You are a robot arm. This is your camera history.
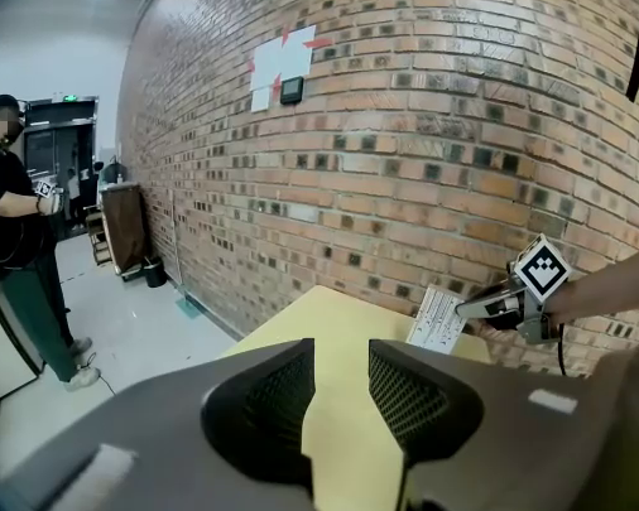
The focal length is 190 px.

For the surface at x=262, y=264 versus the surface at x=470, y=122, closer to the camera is the surface at x=470, y=122.
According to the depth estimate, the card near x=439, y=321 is 30.9 centimetres from the camera.
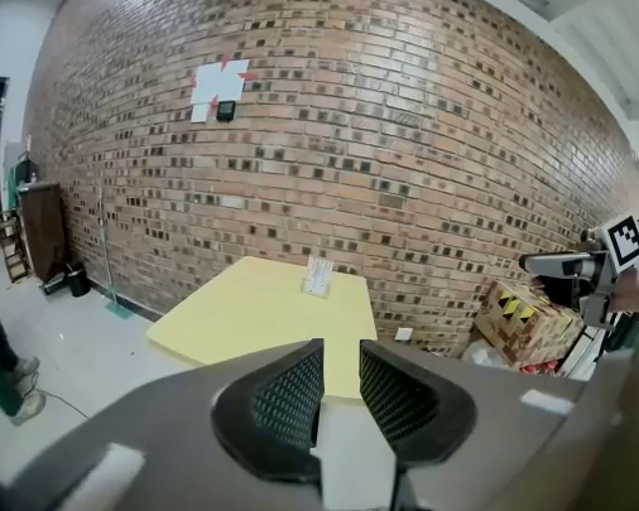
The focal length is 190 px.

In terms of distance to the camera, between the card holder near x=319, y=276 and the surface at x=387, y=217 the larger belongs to the surface at x=387, y=217.
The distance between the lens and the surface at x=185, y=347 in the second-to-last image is 118.0 centimetres.
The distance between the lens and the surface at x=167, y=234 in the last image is 97.1 centimetres.
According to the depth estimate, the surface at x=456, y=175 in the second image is 69.7 centimetres from the camera.
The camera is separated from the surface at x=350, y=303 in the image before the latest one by 61.8 centimetres.
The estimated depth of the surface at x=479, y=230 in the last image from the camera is 76.4 centimetres.
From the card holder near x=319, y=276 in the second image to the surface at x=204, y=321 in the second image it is 39.5 centimetres.
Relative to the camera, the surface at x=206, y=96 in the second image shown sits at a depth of 68.9 centimetres.
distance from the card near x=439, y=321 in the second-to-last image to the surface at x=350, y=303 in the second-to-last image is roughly 33.5 centimetres
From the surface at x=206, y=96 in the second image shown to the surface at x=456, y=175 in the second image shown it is 124.6 centimetres.
